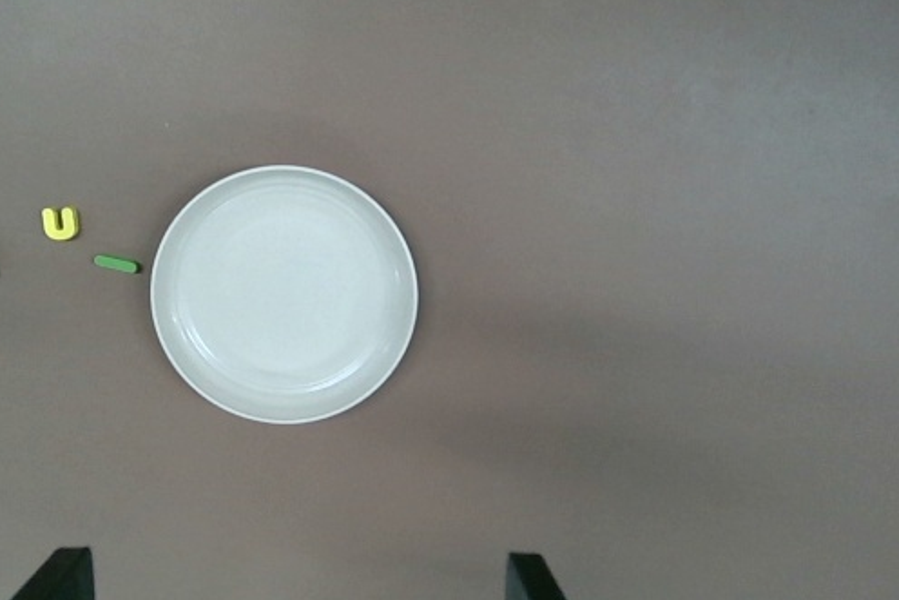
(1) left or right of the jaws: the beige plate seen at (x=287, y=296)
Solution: Left.
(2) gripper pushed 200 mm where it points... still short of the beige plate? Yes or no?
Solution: Yes.
